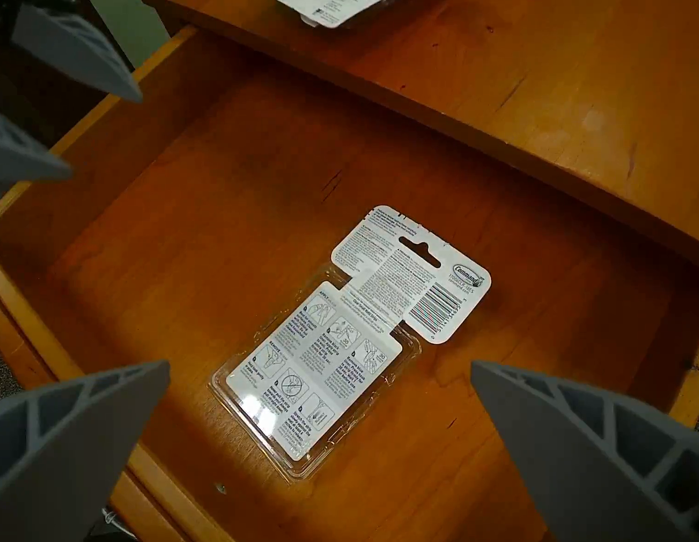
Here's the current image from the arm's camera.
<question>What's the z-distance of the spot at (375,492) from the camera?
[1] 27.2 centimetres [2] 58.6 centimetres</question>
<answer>[1]</answer>
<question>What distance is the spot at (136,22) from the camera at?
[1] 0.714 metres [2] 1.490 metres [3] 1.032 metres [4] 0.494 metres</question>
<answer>[1]</answer>
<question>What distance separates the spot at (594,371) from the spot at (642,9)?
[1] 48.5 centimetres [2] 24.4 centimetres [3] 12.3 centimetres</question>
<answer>[2]</answer>
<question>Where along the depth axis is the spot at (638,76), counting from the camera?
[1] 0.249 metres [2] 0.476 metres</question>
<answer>[1]</answer>
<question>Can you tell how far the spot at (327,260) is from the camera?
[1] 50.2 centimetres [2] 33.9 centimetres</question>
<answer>[2]</answer>
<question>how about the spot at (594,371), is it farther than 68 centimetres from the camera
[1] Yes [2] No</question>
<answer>[2]</answer>
